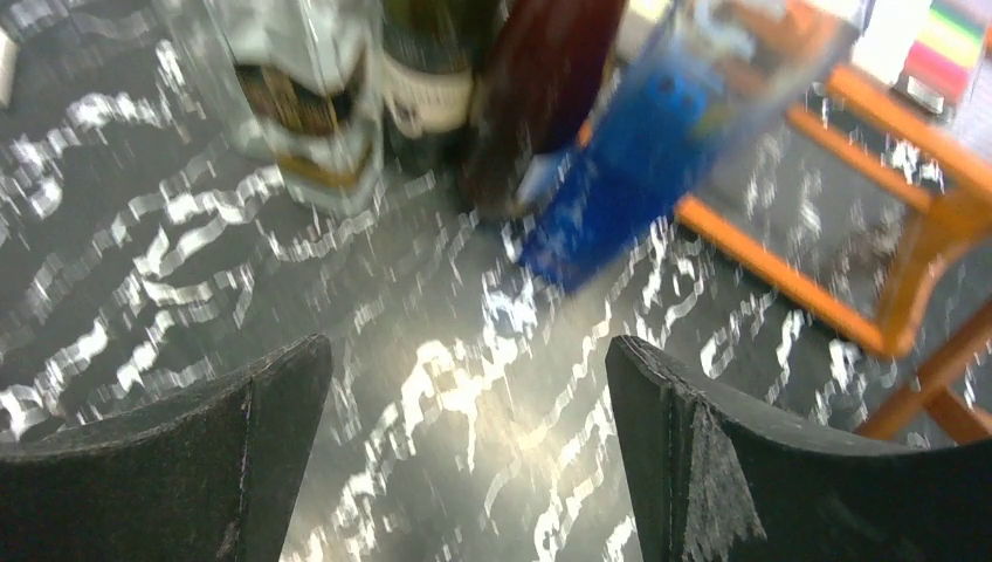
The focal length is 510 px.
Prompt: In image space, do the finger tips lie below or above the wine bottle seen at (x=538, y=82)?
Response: The finger tips appear below the wine bottle seen at (x=538, y=82) in the photo.

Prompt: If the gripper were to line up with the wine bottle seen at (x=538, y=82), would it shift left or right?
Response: Right.

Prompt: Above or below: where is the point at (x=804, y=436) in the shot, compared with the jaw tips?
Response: The point at (x=804, y=436) appears below the jaw tips in the shot.

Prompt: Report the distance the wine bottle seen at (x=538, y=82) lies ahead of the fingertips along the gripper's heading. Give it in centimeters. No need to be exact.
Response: 18 cm along the approach axis.

